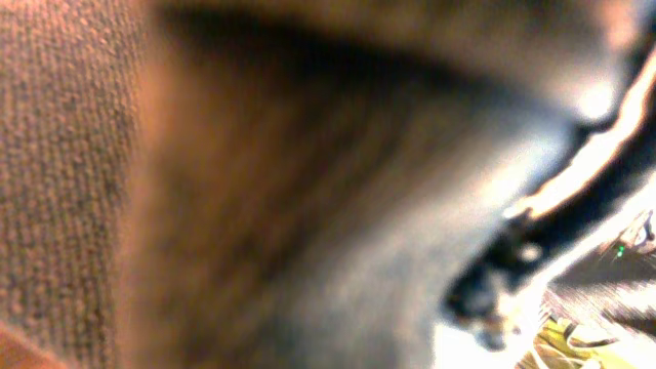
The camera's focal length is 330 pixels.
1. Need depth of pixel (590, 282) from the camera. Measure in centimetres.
Roughly 12.5 centimetres.
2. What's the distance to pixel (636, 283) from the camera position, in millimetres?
Roughly 114 millimetres.
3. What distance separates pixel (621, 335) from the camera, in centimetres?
Roughly 12.3 centimetres.
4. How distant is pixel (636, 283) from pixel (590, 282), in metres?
Roughly 0.013 metres.
